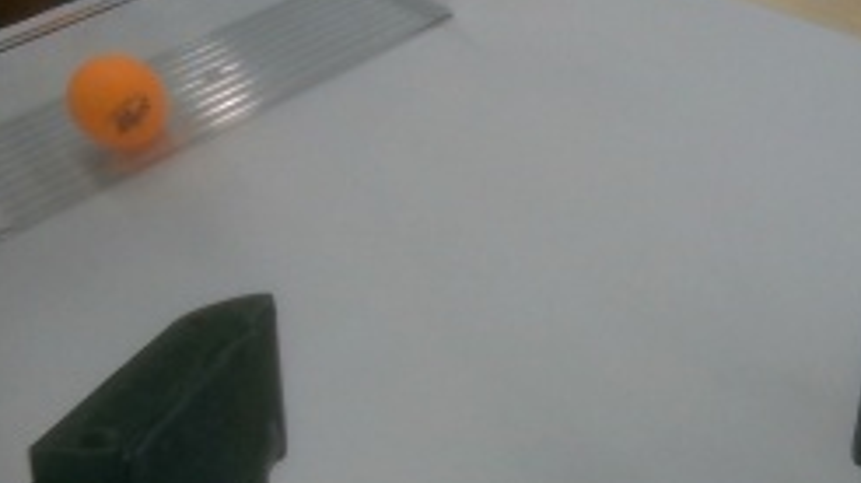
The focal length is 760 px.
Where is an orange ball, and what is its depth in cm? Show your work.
Pixel: (117, 89)
Endpoints: (117, 57), (117, 148)
Span in the image = 148 - 57 = 91 px
True span ≈ 4.0 cm
Distance from the camera = focal length * true span / span in the image = 760 * 4.0 / 91 = 33.4 cm
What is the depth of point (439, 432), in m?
0.237
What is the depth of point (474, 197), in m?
0.311
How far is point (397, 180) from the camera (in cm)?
32.3
